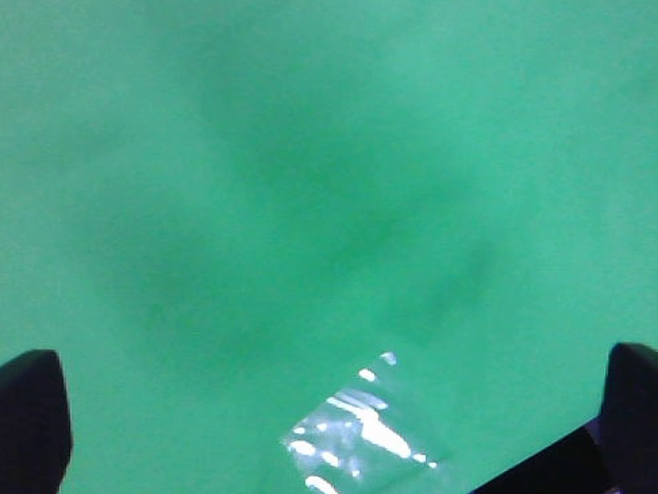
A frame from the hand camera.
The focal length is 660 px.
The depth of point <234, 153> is 11.8 in.
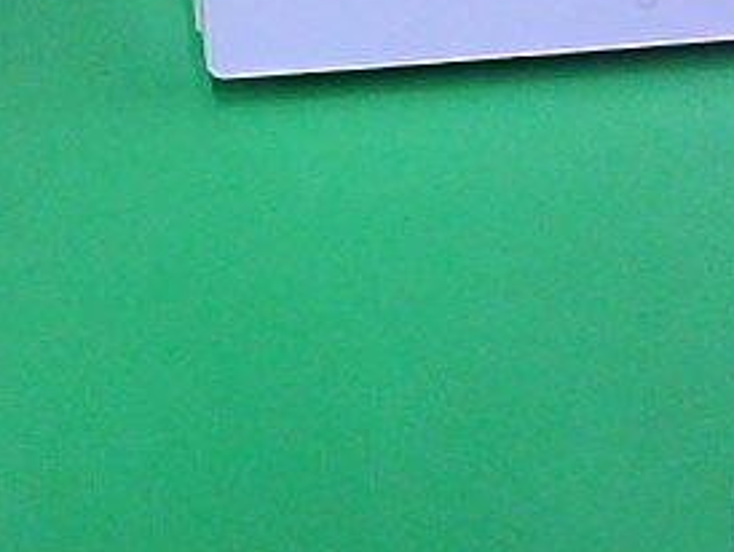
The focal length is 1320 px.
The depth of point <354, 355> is 18.4 in.
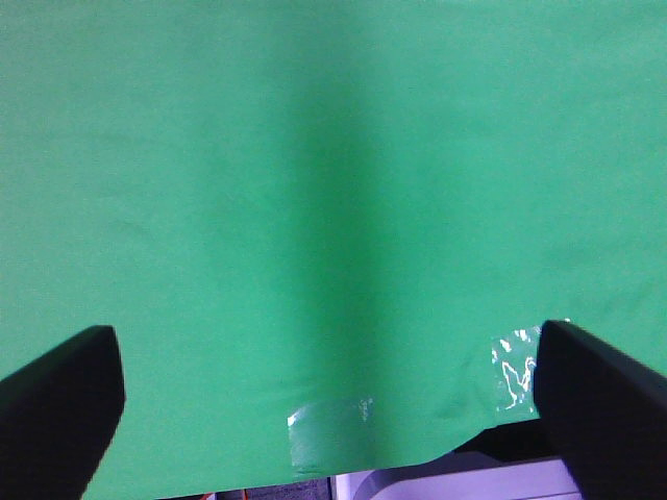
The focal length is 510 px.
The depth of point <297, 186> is 13.9 in.
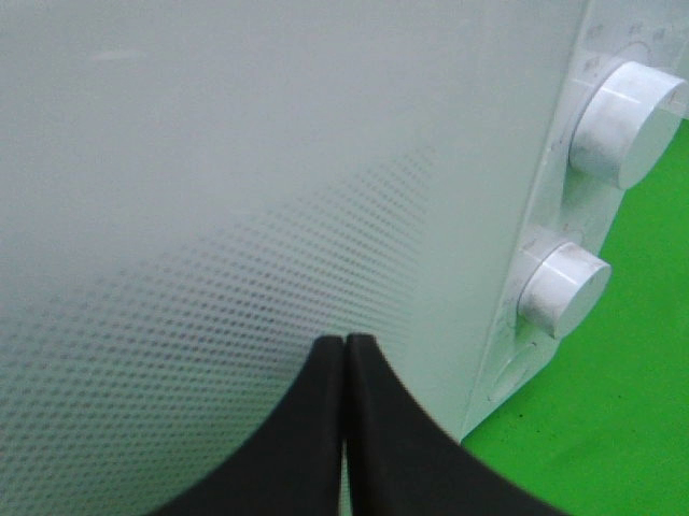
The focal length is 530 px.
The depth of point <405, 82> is 5.4 in.
